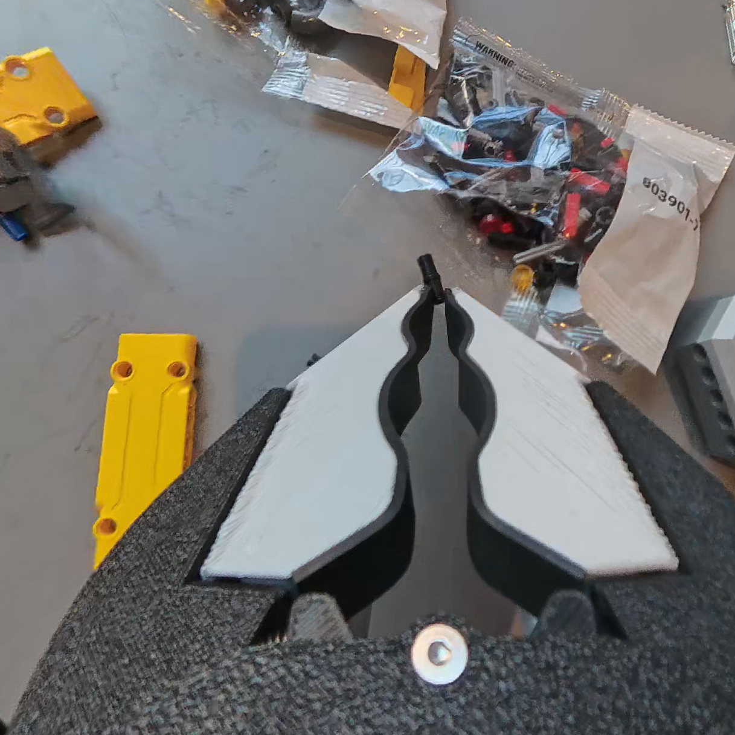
Depth of the spot at pixel (540, 240) from the viewer?
17.4cm
Which of the two, the spot at pixel (617, 717) or the spot at pixel (292, 139), is further from the camera?
the spot at pixel (292, 139)
Compare the depth of the spot at pixel (233, 282) and the spot at pixel (583, 505). Which is farther?
the spot at pixel (233, 282)
What is the distance between the camera and the spot at pixel (646, 423)?
8.1cm
How far from the spot at pixel (552, 623) is the spot at pixel (617, 717)?
1.2cm
The spot at pixel (552, 623): more than 2cm from the lens or not?
yes
Please determine how far apart the spot at pixel (583, 505) and the spot at pixel (233, 282) are.
14.7cm
